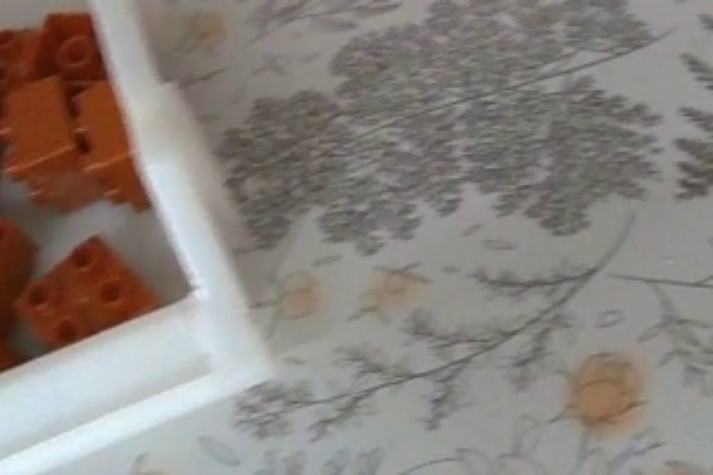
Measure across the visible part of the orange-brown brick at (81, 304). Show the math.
True span ~ 3.2 cm
Opposite edges: (40, 338), (129, 266)
Apparent span = sqrt((129 - 40)**2 + (338 - 266)**2) = 114 px
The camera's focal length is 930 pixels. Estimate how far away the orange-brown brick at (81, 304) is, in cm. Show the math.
Depth = focal length * true span / apparent span = 930 * 3.2 / 114 = 26.1 cm
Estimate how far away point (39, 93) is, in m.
0.300
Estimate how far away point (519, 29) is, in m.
0.324
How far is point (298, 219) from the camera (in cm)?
29.8
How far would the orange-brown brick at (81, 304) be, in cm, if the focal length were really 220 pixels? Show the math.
Depth = focal length * true span / apparent span = 220 * 3.2 / 114 = 6.2 cm
